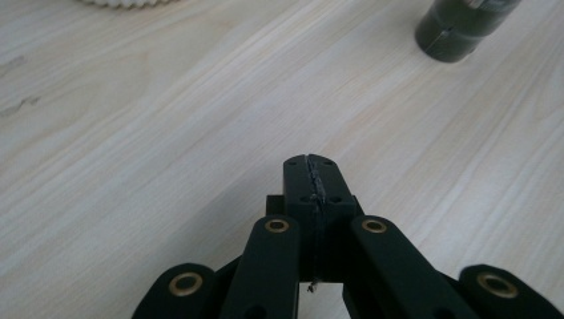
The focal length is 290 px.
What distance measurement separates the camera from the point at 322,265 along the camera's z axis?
81mm

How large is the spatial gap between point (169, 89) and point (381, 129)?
118 mm

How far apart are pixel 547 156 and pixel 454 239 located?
0.083 metres

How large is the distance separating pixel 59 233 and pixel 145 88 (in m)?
0.080

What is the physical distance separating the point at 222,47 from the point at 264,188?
88mm

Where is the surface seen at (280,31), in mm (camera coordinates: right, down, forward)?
(0, -79, 177)

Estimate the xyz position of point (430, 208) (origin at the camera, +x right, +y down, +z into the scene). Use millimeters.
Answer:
(77, 25, 147)

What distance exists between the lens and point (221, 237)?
13.1 centimetres

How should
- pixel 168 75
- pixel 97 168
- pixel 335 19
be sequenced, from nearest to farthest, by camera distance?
1. pixel 97 168
2. pixel 168 75
3. pixel 335 19

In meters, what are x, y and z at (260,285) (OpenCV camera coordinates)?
(-0.004, 0.024, 0.054)

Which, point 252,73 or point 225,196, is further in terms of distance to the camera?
point 252,73

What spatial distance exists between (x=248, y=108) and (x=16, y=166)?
0.112 m

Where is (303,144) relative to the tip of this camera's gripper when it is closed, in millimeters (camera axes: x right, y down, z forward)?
(2, -14, 39)

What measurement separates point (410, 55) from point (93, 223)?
0.198 metres

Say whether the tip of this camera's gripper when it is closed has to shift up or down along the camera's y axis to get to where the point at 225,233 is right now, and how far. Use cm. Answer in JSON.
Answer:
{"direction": "down", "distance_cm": 2.7}

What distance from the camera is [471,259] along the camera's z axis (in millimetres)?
140

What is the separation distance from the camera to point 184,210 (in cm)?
13.3

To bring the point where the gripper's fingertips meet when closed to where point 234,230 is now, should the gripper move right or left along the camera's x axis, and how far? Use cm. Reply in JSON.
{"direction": "left", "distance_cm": 3.2}

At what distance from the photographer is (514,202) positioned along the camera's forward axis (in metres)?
0.153

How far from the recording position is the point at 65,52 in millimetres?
156

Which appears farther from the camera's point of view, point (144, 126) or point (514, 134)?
point (514, 134)

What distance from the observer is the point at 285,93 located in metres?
0.161

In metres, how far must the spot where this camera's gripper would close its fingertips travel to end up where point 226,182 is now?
0.046

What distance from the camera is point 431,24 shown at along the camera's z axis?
0.561 ft

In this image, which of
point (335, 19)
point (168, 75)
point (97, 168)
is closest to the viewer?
point (97, 168)

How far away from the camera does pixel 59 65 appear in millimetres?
153
